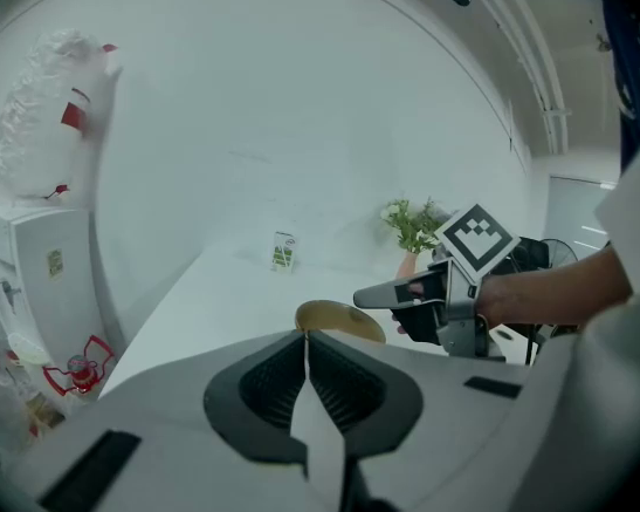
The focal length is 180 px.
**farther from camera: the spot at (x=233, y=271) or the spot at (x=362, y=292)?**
spot at (x=233, y=271)

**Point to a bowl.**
(x=337, y=319)

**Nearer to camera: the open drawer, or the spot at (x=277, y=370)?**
not in this picture

